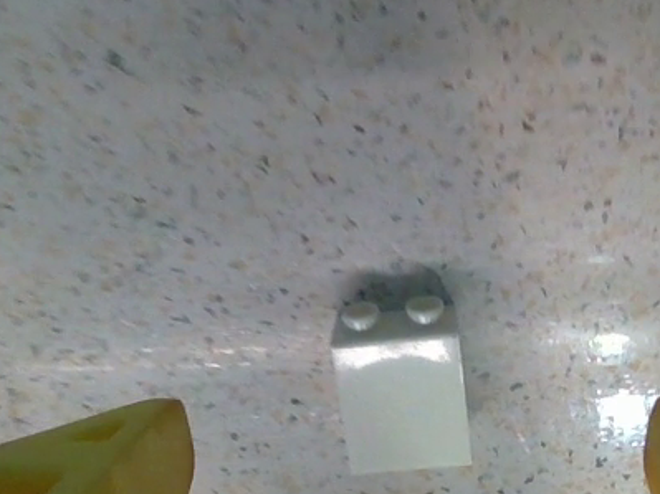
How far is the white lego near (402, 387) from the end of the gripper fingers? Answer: 0.067 metres
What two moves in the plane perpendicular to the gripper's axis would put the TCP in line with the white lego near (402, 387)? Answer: 0.003 metres left and 0.041 metres down
